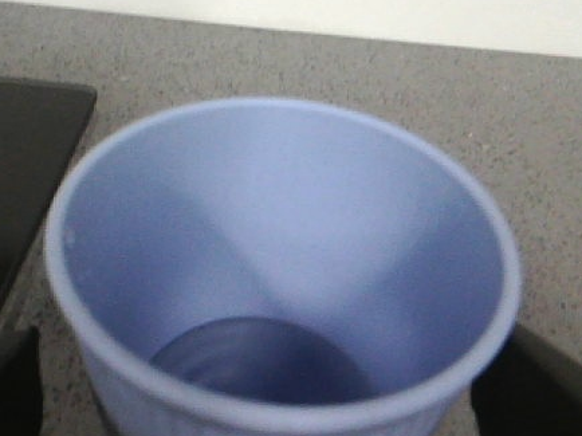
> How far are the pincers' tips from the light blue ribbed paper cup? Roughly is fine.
2 inches
